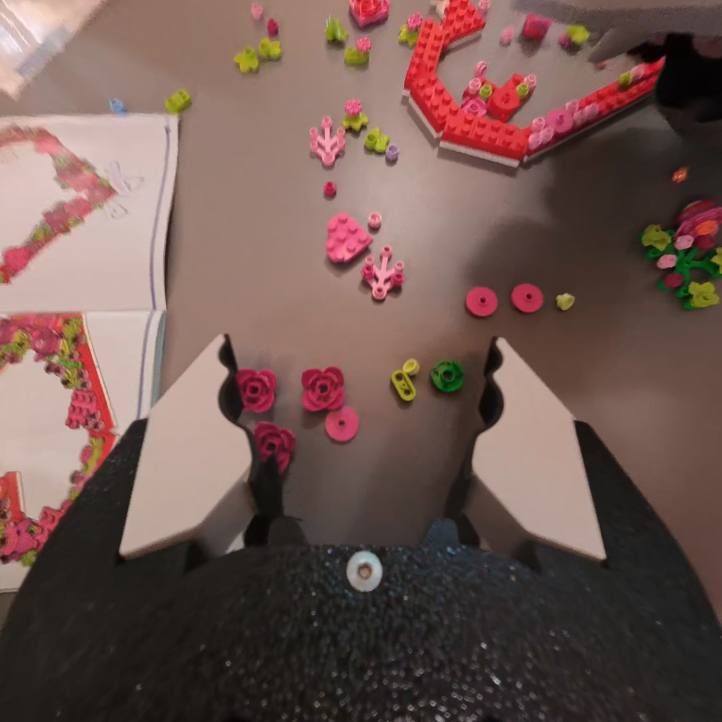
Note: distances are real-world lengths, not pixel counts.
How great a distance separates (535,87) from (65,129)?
0.287 meters

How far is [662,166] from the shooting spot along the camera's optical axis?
0.593 feet

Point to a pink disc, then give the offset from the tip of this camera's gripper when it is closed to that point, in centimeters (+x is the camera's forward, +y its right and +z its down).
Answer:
[341,423], offset (-0.3, -1.0, 4.6)

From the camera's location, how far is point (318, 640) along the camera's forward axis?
4.3 cm

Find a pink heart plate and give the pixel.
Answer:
[346, 242]

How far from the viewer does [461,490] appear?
0.142 metres

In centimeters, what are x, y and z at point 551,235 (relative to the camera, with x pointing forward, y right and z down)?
(17.1, 10.8, -7.1)

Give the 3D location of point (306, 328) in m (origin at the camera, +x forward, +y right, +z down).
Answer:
(0.159, -0.028, -0.017)

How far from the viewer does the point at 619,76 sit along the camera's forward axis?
7.63 inches

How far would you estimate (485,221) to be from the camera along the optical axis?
17.3cm

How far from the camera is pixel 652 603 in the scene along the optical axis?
0.050 m

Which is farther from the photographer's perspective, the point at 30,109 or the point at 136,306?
the point at 30,109

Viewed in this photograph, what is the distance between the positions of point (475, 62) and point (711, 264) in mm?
184

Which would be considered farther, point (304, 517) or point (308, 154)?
point (308, 154)

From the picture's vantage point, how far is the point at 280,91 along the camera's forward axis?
18.8 cm

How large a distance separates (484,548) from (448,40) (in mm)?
274

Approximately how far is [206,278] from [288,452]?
0.337ft

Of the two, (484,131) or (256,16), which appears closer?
(484,131)

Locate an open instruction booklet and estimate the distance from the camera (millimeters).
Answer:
[78,234], 161 millimeters

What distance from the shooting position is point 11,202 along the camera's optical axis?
0.539 ft
